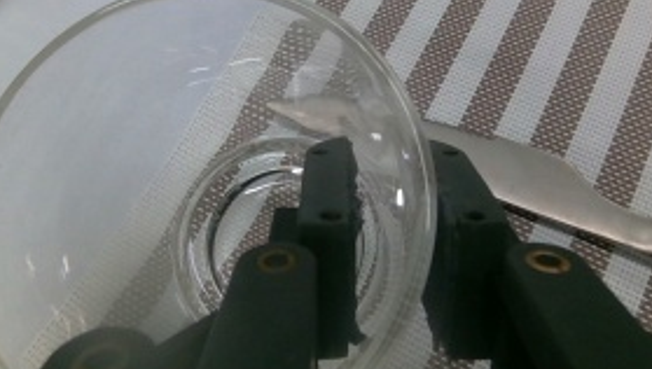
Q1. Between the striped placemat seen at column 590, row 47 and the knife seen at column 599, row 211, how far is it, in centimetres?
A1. 5.9 centimetres.

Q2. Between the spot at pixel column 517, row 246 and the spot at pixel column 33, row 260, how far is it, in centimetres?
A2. 15.3 centimetres.

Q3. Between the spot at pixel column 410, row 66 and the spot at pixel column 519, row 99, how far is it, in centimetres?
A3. 3.8 centimetres.

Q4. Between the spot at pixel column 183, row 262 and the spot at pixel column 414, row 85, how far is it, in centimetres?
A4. 9.6 centimetres.

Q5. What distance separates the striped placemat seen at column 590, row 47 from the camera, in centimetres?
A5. 16.9 centimetres.

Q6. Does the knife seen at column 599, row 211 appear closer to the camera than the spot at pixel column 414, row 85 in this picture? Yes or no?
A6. Yes.

